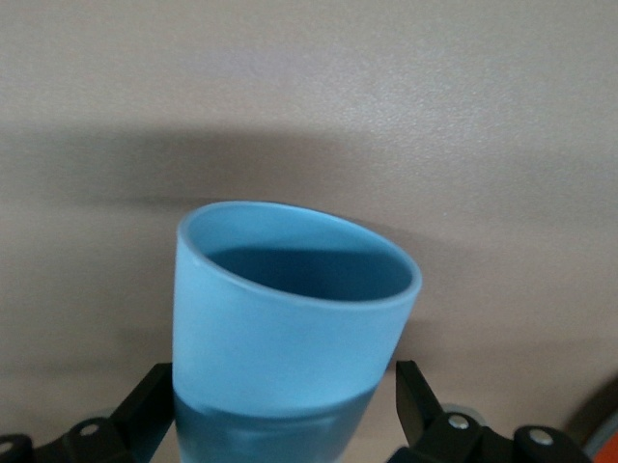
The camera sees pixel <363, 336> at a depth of 10.6 centimetres.
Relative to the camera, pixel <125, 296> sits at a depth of 15.5 centimetres.
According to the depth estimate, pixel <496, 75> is 13.7 centimetres from the camera.
